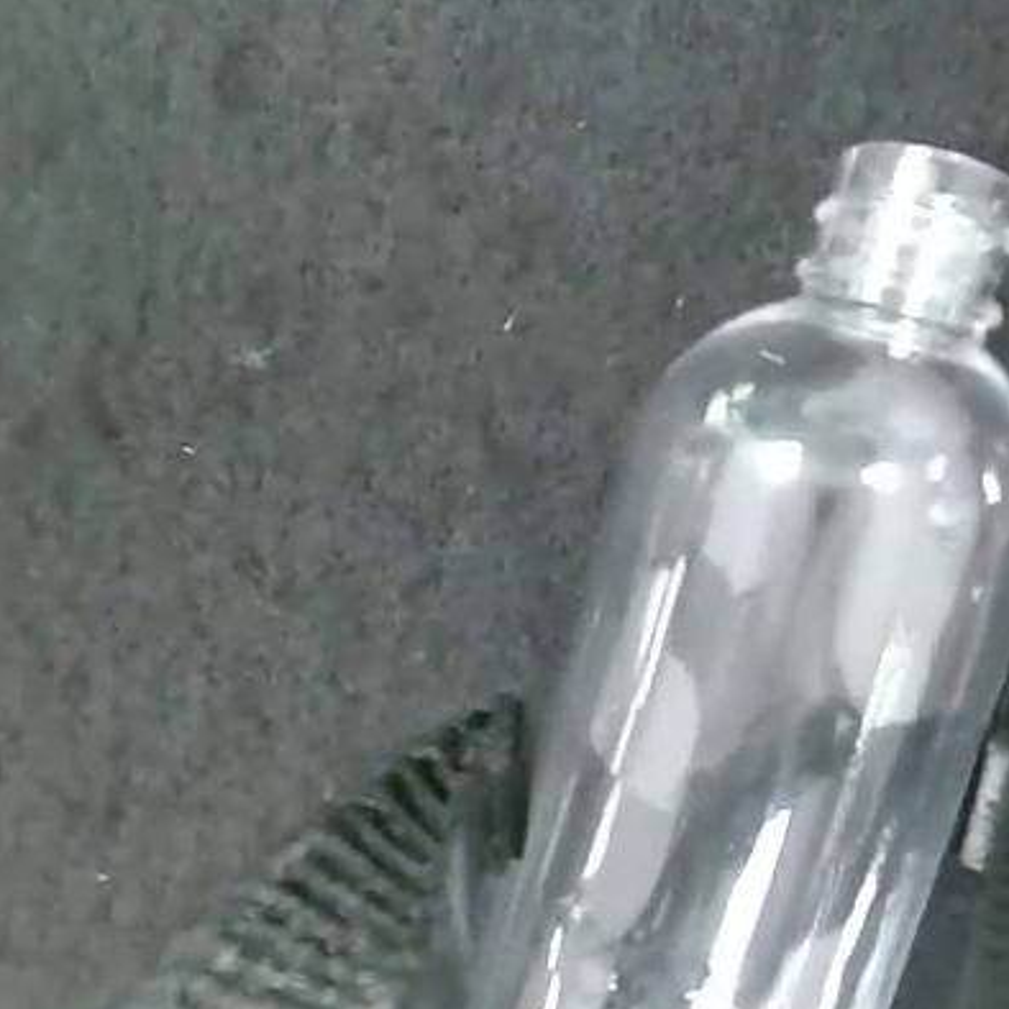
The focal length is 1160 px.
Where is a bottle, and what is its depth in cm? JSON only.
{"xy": [828, 533], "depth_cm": 12.5}
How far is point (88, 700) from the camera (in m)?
0.157
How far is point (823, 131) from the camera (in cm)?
12.9
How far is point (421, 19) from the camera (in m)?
0.136
